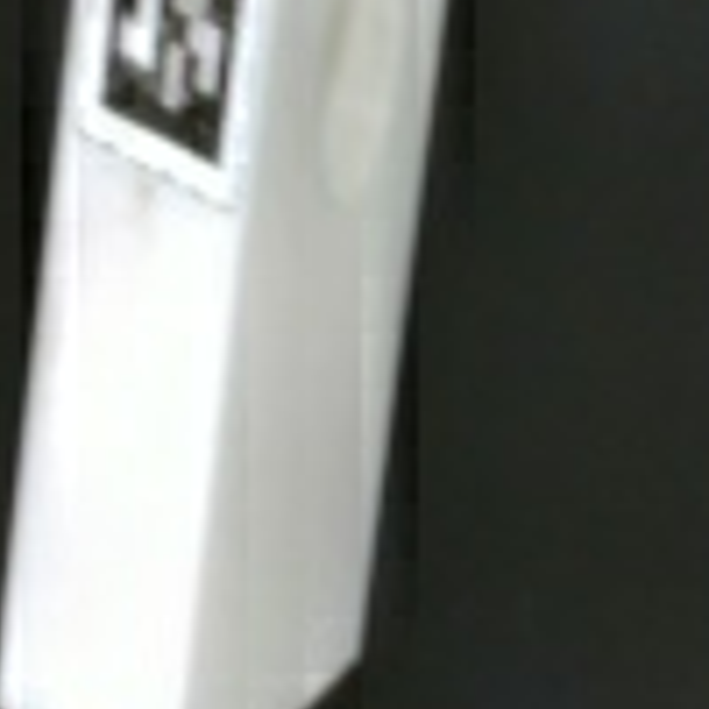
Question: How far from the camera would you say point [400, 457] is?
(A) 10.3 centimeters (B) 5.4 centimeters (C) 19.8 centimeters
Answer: (C)

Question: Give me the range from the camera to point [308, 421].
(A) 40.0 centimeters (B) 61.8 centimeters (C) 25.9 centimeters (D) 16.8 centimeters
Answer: (D)

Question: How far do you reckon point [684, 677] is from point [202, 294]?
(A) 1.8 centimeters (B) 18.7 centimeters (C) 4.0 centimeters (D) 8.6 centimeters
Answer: (D)

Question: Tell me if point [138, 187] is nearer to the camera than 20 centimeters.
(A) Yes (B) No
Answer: (A)

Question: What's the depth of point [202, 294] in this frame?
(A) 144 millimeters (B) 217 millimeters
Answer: (A)

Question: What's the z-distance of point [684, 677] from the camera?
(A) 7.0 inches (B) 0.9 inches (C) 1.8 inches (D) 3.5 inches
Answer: (A)

